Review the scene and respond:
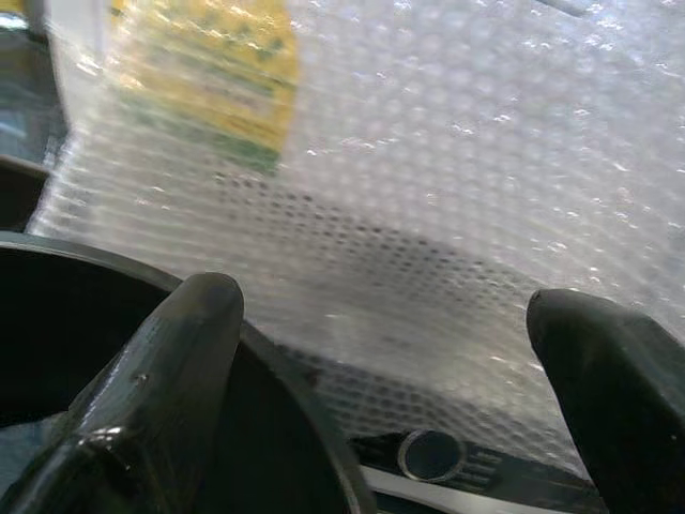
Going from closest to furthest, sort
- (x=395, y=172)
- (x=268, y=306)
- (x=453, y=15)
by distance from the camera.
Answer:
(x=453, y=15)
(x=395, y=172)
(x=268, y=306)

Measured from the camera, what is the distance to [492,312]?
215 millimetres

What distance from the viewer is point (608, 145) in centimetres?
16.0

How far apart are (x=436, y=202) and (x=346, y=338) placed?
98mm

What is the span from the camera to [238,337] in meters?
0.095

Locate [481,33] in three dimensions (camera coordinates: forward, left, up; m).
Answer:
(0.147, -0.045, 0.076)

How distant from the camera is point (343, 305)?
22.9 cm

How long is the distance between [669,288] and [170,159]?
0.211 meters

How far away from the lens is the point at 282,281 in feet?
0.725

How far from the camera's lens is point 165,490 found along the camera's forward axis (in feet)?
0.202

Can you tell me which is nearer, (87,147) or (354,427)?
(87,147)

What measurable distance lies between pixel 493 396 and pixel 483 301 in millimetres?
65

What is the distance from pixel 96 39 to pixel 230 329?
0.476ft

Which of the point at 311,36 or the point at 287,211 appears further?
the point at 287,211

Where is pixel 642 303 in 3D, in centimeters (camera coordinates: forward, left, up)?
(17.6, -12.0, -2.0)

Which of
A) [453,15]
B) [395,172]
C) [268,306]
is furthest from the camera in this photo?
[268,306]

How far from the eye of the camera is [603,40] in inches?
5.83

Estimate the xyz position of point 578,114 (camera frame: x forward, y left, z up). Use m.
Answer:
(0.157, -0.084, 0.052)

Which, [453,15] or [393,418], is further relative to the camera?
[393,418]

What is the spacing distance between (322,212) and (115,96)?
0.096 metres

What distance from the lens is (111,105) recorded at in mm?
174

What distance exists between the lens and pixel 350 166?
17.9 cm

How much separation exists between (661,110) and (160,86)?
0.186m
